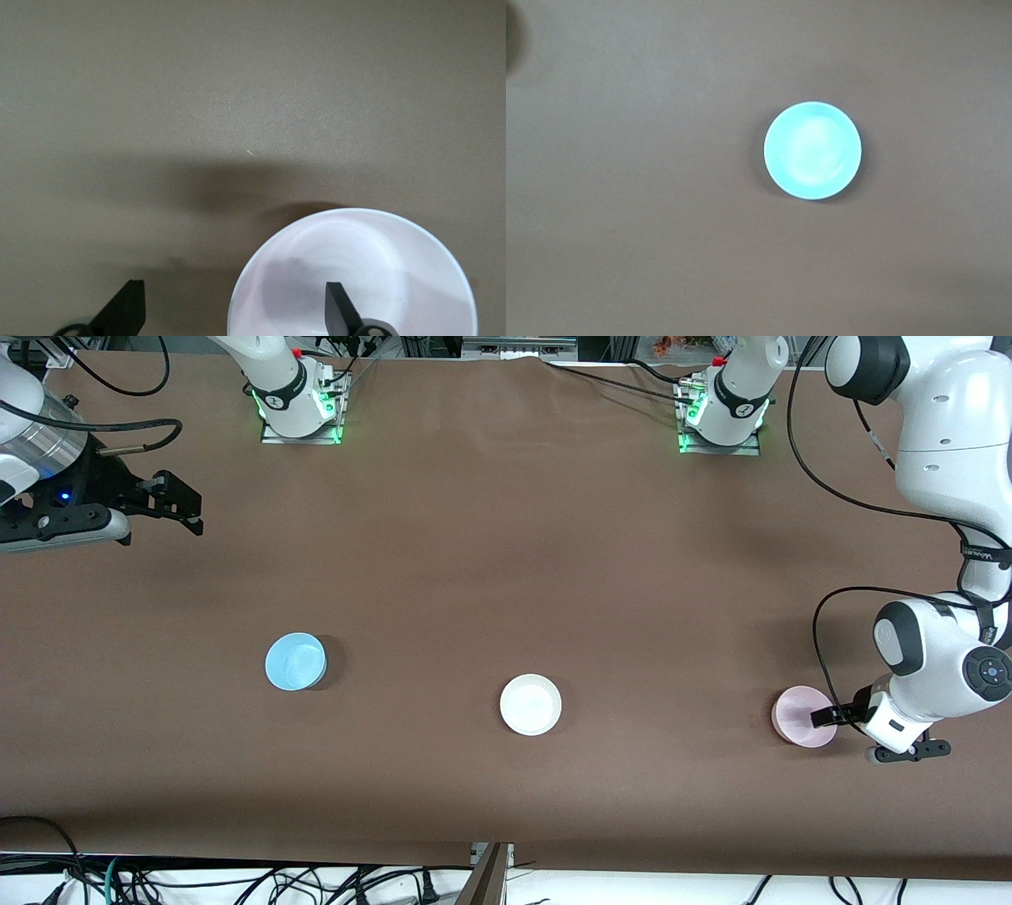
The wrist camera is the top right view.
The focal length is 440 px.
Q: the blue bowl at x=813, y=151 how wide
Report lengths in inches. A rough figure will do.
A: From the image, the width of the blue bowl at x=813, y=151 is estimated at 5in.
Q: Where along the depth axis is the blue bowl at x=813, y=151, counting from the camera (inches)? A rough figure will do.
A: The camera sees the blue bowl at x=813, y=151 at a depth of 23in.
